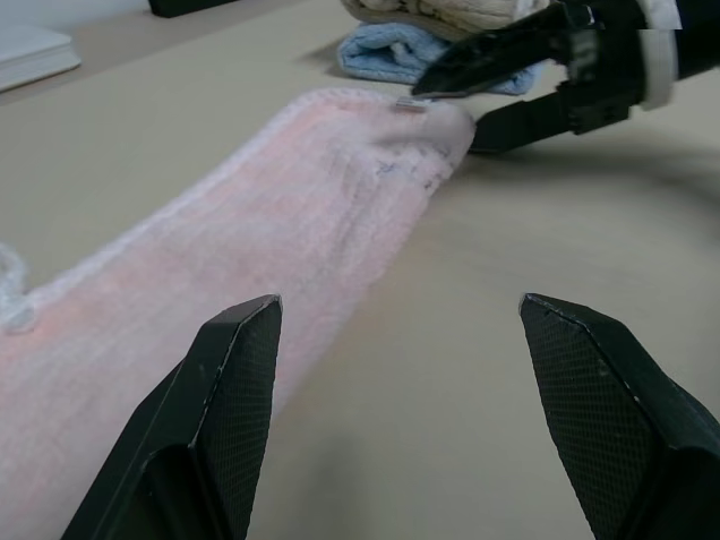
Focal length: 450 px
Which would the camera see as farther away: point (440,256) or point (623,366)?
That's point (440,256).

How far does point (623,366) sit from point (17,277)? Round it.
It comes to 9 inches.

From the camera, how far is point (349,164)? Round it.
Roughly 10 inches.

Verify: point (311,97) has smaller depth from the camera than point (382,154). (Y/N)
N

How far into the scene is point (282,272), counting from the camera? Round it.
That's 8 inches.

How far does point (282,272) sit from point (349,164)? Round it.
I'd say 3 inches.

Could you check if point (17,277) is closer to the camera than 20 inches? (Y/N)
Y

